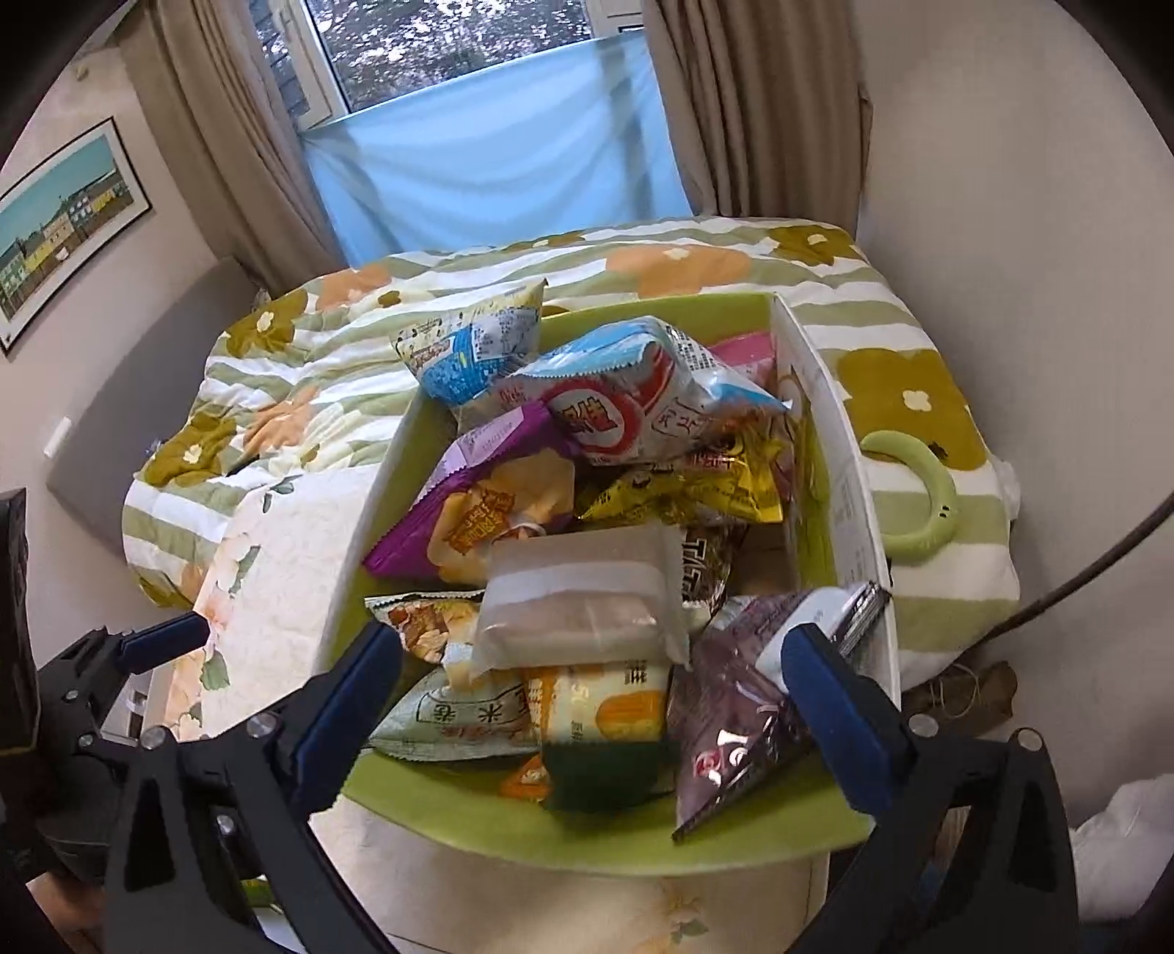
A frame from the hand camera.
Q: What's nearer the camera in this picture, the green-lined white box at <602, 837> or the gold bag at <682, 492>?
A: The green-lined white box.
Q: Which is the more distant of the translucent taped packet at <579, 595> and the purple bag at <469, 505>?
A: The purple bag, it's more distant.
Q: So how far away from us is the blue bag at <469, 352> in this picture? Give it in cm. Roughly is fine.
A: About 26 centimetres.
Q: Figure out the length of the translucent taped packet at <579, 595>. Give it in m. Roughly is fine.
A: Approximately 0.09 metres.
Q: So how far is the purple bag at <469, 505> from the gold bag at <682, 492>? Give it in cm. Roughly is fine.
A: Best guess: 11 centimetres.
